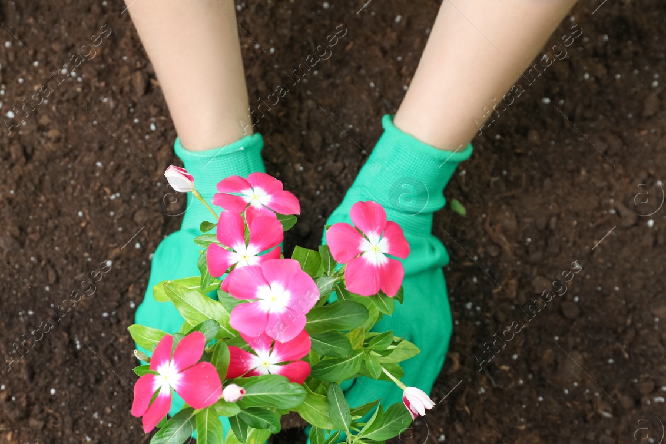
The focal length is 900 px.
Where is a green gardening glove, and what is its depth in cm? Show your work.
Location: (424, 280)
Edges: (390, 116), (401, 396)
Size in pixels = sqrt((401 - 390)^2 + (396 - 116)^2) = 280 px
Real size: about 20.4 cm
Distance = focal length * real size / size in pixels = 900 * 20.4 / 280 = 65.6 cm
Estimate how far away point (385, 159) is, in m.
0.660
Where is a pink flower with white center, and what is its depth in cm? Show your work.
Location: (175, 380)
Edges: (135, 416), (205, 345)
Size in pixels = sqrt((205 - 135)^2 + (416 - 345)^2) = 100 px
Real size: about 5.0 cm
Distance = focal length * real size / size in pixels = 900 * 5.0 / 100 = 45.0 cm
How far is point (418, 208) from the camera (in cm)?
66.8
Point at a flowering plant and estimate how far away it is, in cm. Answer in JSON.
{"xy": [279, 335], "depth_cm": 44.3}
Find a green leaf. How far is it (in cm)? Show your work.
Location: (198, 307)
Edges: (165, 284), (234, 331)
Size in pixels = sqrt((234 - 165)^2 + (331 - 284)^2) = 83 px
Real size: about 4.7 cm
Distance = focal length * real size / size in pixels = 900 * 4.7 / 83 = 51.0 cm
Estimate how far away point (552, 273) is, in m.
0.725
